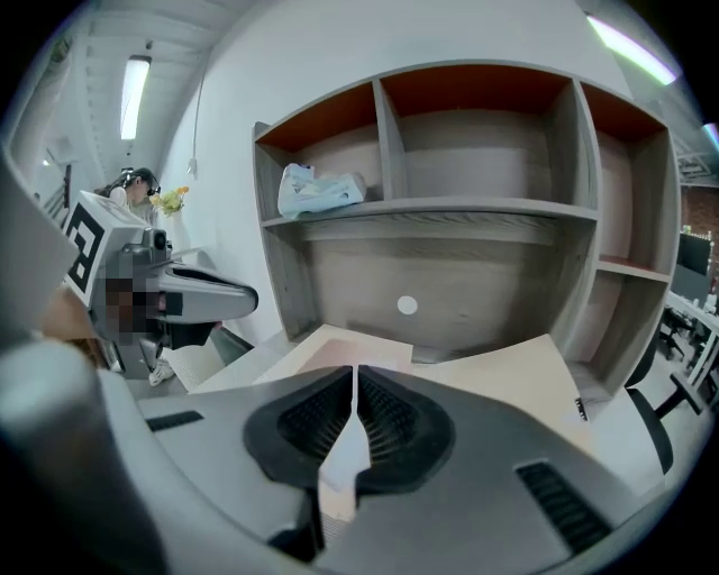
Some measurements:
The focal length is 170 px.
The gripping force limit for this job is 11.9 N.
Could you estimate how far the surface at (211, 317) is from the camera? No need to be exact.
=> around 12 cm
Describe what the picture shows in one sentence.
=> A gripper with black fingertips points toward a grey wood-look shelf unit holding a pale blue package, with a second gripper-like device on the left and an office in the background.
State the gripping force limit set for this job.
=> The gripping force limit is 11.9 N.
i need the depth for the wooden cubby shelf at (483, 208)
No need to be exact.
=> around 19 cm
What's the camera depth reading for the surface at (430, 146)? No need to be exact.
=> around 26 cm
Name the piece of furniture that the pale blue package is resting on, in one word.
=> Shelf
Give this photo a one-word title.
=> Workspace
